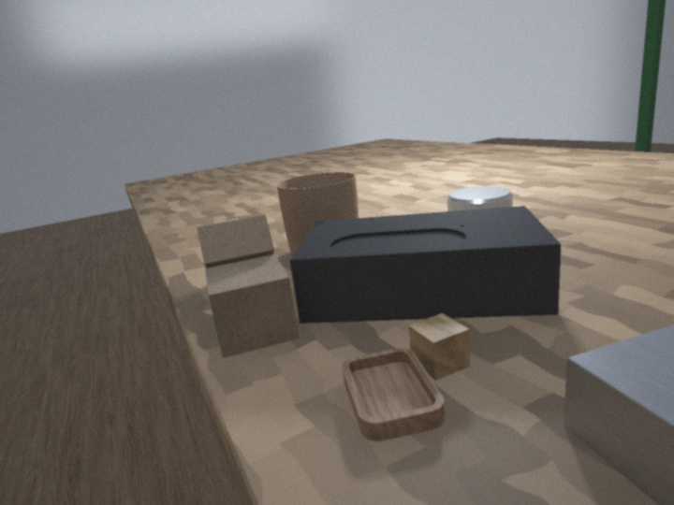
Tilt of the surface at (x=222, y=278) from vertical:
90 degrees
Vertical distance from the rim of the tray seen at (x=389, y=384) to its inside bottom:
0.3 inches
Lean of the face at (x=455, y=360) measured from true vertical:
0 degrees
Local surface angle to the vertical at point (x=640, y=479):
0 degrees
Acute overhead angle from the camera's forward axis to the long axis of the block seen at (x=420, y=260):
79 degrees
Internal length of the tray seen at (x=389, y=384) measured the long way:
2.4 inches
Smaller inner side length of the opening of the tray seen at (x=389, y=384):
1.6 inches
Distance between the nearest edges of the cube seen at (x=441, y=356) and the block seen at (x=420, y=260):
1.8 inches
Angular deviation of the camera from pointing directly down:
71 degrees
